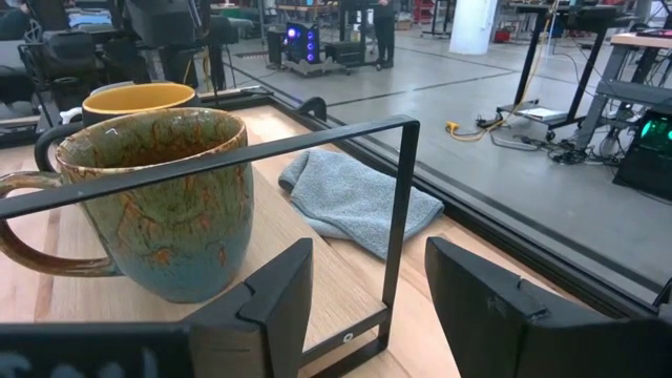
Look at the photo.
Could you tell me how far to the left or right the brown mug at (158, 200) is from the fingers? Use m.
About 0.101m left, I think.
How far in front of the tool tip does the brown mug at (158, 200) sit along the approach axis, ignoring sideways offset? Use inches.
The brown mug at (158, 200): 2.5in.
